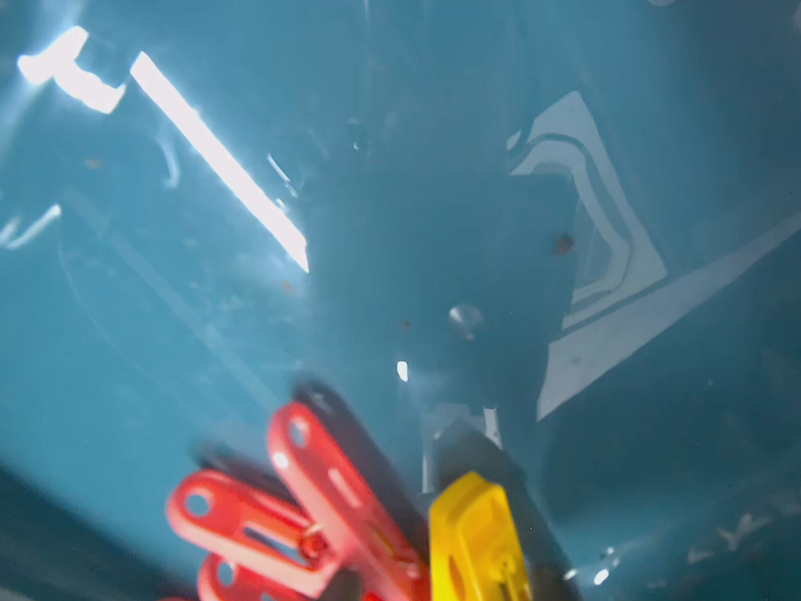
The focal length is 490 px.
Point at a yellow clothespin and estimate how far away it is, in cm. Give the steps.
Pixel: (480, 585)
Edges: (433, 590), (530, 587)
Size in pixels = √((530 - 433)² + (590 - 587)²) = 97 px
True size ≈ 1.7 cm
Distance = focal length · true size / size in pixels = 490 · 1.7 / 97 = 8.6 cm
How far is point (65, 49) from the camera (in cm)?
6.1
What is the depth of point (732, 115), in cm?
6.3
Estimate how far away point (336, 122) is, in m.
0.06
